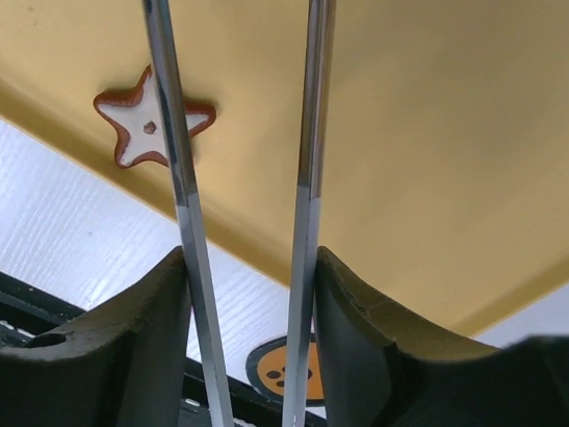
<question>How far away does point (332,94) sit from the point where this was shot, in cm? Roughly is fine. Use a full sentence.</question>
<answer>Point (332,94) is at a depth of 19 centimeters.</answer>
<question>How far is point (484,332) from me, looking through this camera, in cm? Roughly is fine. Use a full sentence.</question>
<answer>In camera coordinates, point (484,332) has a depth of 29 centimeters.</answer>
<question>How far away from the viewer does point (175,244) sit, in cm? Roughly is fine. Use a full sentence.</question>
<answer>The depth of point (175,244) is 24 centimeters.</answer>
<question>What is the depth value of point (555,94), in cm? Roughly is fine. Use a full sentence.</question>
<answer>The estimated depth of point (555,94) from the camera is 19 centimeters.</answer>
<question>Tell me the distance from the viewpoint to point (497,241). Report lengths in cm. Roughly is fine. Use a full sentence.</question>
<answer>The scene depth at point (497,241) is 24 centimeters.</answer>
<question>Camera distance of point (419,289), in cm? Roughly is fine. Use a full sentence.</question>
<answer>The depth of point (419,289) is 26 centimeters.</answer>
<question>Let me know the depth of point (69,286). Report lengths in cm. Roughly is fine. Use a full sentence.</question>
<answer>From the lens, point (69,286) is about 26 centimeters away.</answer>
